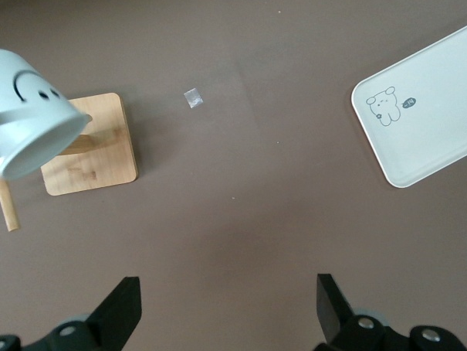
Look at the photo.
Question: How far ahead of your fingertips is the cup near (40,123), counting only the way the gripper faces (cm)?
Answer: Close to 10.1 cm.

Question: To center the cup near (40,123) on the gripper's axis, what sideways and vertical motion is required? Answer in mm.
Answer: In the gripper frame, pointing the fingers straight at the cup near (40,123) calls for a shift of 171 mm to the left and 93 mm up.

